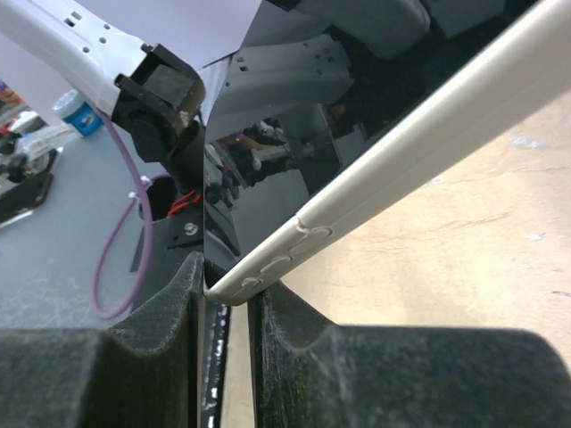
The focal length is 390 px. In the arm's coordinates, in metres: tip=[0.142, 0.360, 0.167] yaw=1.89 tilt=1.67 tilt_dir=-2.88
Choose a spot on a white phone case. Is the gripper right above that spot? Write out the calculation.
White phone case: at (543, 55)
Going straight down, the gripper lands at: (348, 397)
Error right in the image ≈ 0.081 m
Error up in the image ≈ -0.050 m (measured in the arm's xy plane; from this camera angle, the point appears above the landing spot)
Image right, in the arm's axes = (cos(yaw), sin(yaw)) = (cos(1.89), sin(1.89)) = (-0.314, 0.949)
Image up, in the arm's axes = (-sin(yaw), cos(yaw)) = (-0.949, -0.314)
Move = error right · image right + error up · image up = 0.081 · (-0.314, 0.949) + (-0.050) · (-0.949, -0.314) = (0.022, 0.093) m
Target = tip + move = (0.142, 0.360) + (0.022, 0.093) = (0.164, 0.453) m
Distance to move = √(0.022² + 0.093²) = 0.096 m
Lined up (within 0.02 m)? 0.096 ≥ 0.02, so no
